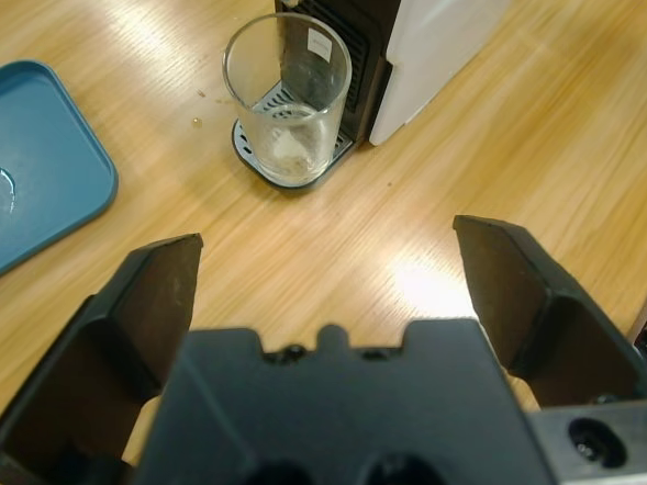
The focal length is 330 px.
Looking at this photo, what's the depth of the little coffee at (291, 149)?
Maybe 21.2 cm.

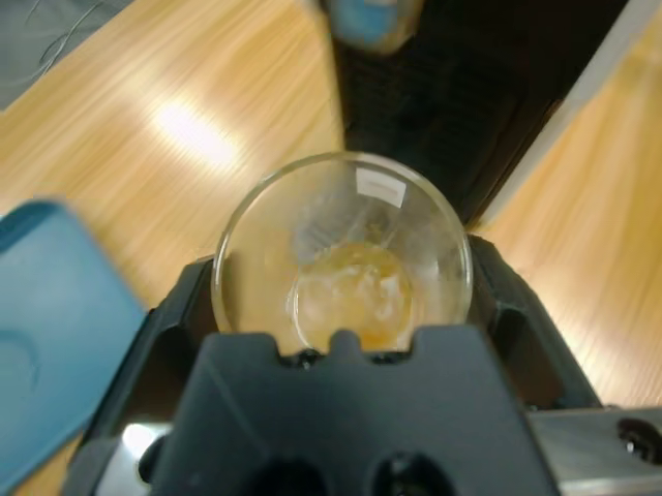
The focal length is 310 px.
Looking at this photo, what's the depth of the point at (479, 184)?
Maybe 14.2 cm.

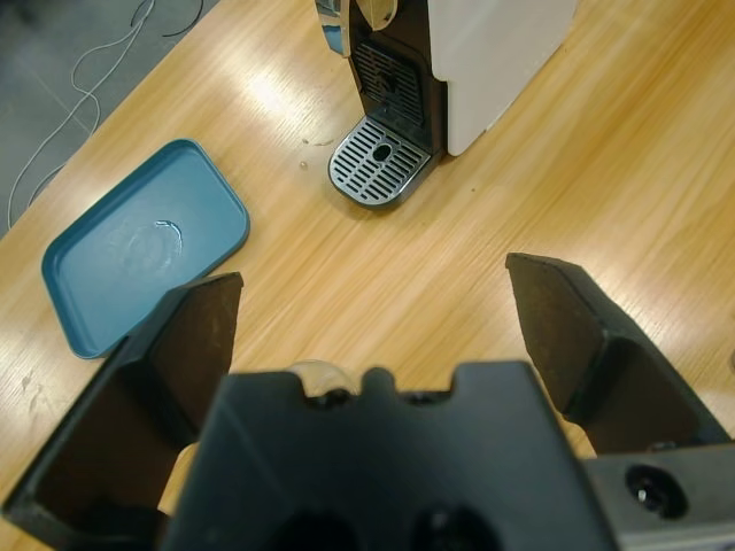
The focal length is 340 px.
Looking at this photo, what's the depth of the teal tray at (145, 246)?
Maybe 38.2 cm.

